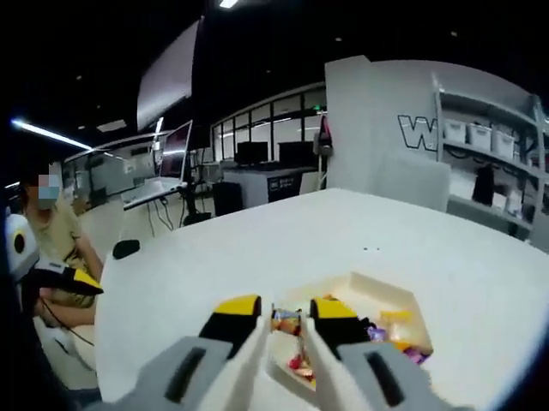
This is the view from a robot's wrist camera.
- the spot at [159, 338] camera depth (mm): 164
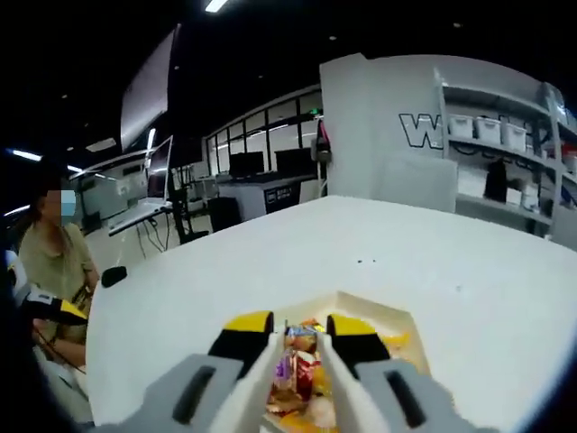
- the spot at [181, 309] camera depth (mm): 266
